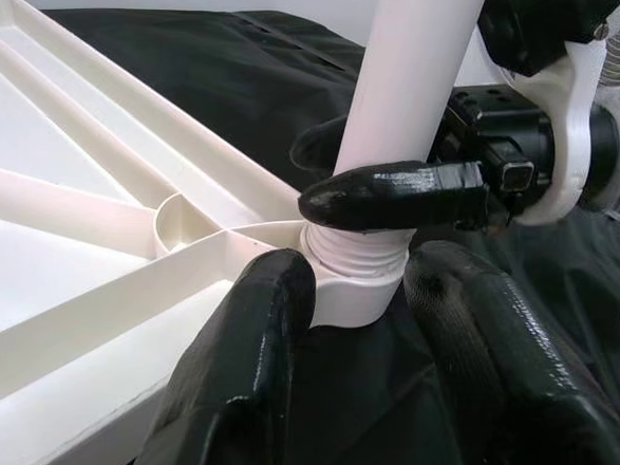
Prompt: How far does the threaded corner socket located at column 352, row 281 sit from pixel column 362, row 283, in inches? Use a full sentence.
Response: The real-world distance between pixel column 362, row 283 and the threaded corner socket located at column 352, row 281 is approximately 0.2in.

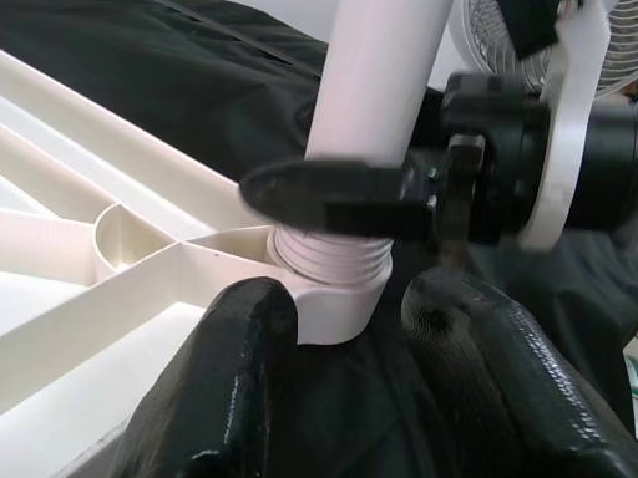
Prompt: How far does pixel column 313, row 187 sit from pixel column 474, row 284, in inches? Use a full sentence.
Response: The real-world distance between pixel column 474, row 284 and pixel column 313, row 187 is approximately 4.0in.

